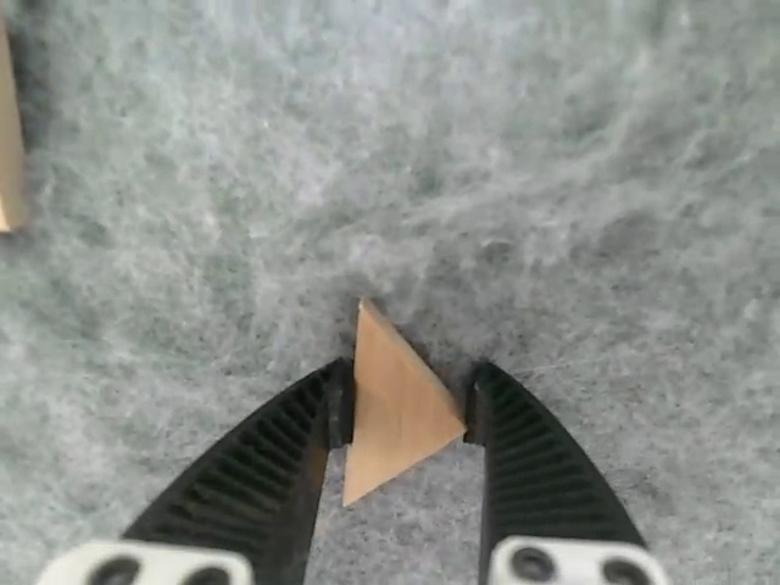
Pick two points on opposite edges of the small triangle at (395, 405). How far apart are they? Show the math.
Actual size ≈ 2.1 cm
Opposite edges: (355, 402), (458, 410)
Size in pixels = √((458 − 355)² + (410 − 402)²) = 103 px
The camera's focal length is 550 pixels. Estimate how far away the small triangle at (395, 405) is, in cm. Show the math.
Depth = focal length × actual size / size in pixels = 550 × 2.1 / 103 = 11.2 cm
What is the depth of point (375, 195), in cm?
10.4
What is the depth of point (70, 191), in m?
0.104
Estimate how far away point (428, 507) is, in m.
0.133
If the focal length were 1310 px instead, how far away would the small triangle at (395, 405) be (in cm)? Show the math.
Depth = focal length × actual size / size in pixels = 1310 × 2.1 / 103 = 26.7 cm
